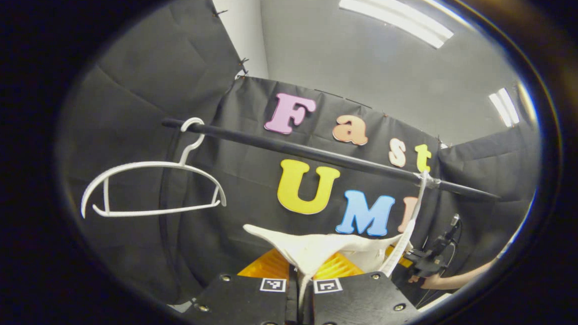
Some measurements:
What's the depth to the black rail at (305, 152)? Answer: 8.1 inches.
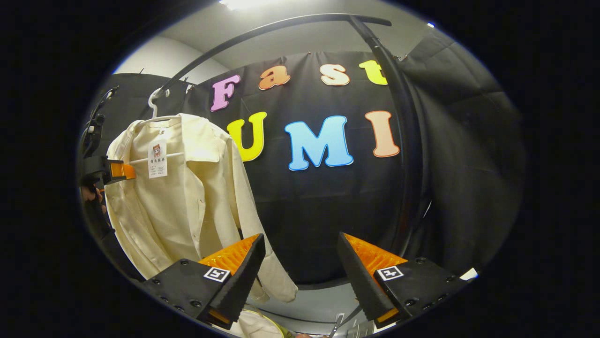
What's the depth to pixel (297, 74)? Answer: 33.9 inches.
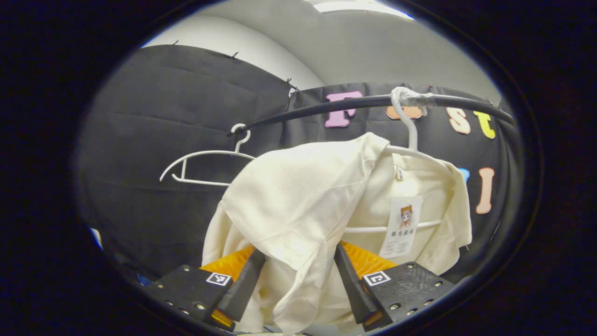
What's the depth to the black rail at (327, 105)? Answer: 8.4 inches.
